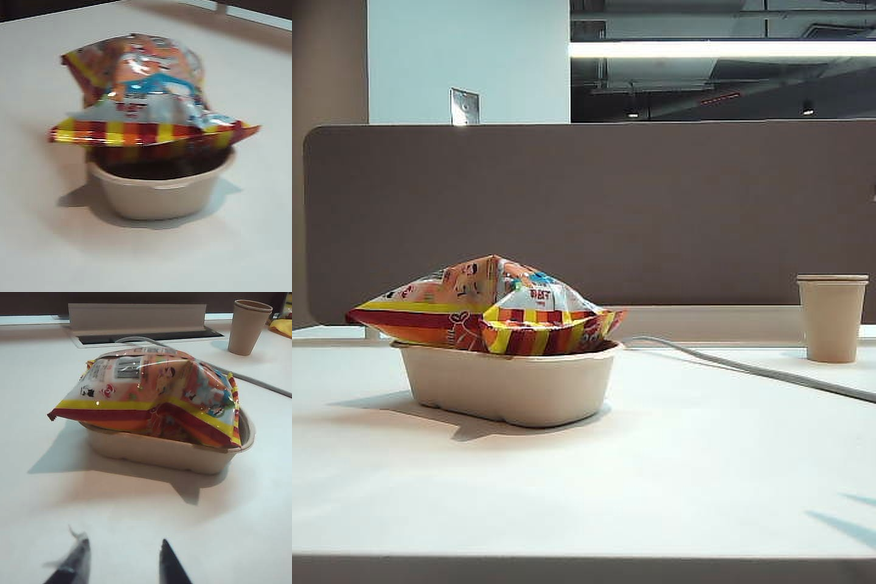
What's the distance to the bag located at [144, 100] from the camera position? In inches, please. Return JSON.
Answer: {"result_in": 12}
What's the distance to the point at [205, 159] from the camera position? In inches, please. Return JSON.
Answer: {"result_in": 13}
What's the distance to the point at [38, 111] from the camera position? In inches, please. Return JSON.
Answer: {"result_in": 20}
